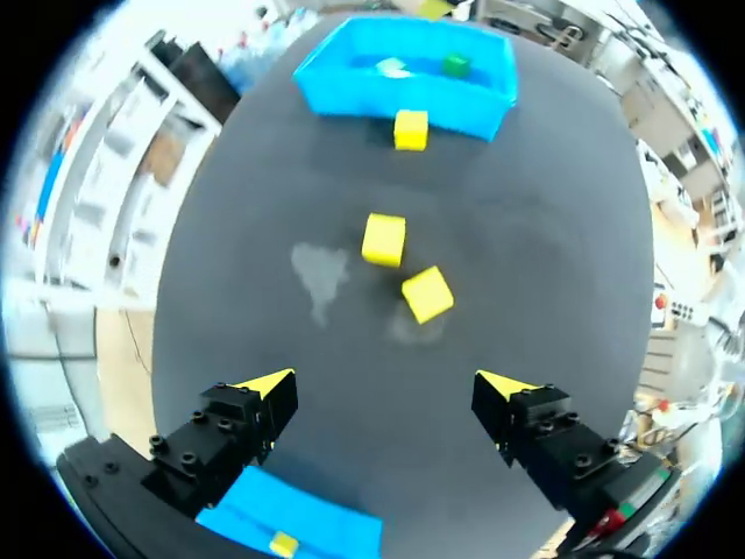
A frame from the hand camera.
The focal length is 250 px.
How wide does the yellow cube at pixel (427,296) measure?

3.2 centimeters

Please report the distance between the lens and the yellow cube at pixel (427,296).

18.4 centimeters

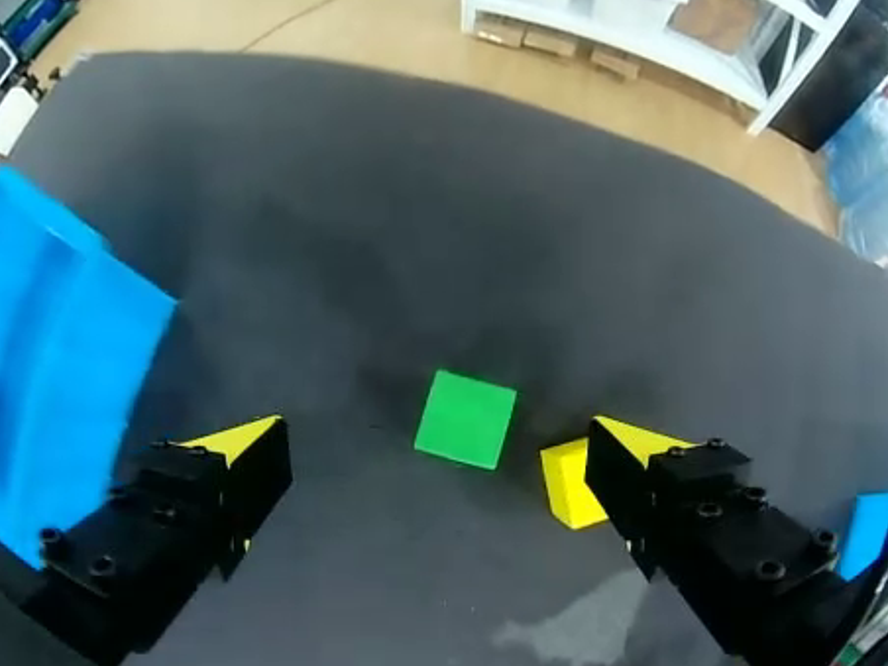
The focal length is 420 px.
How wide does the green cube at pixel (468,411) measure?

2.9 centimeters

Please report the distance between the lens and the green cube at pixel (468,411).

14.0 centimeters

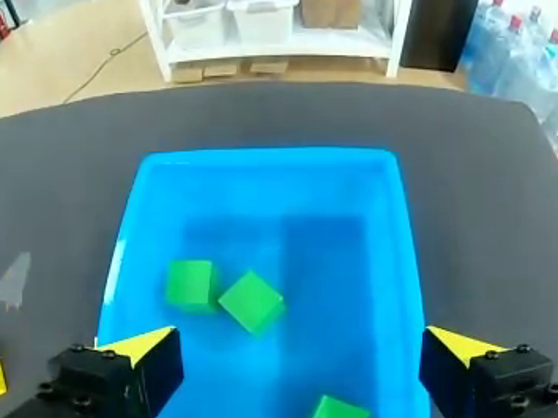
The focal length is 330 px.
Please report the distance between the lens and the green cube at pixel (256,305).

19.5 centimeters

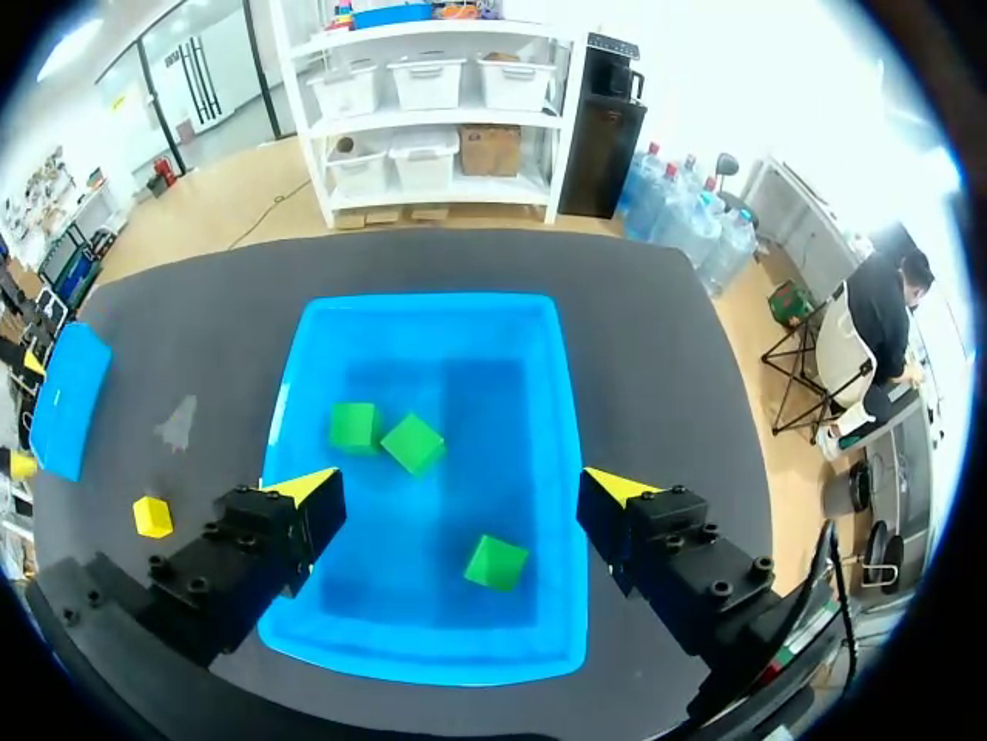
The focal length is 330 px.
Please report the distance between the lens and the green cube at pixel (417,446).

19.5 centimeters

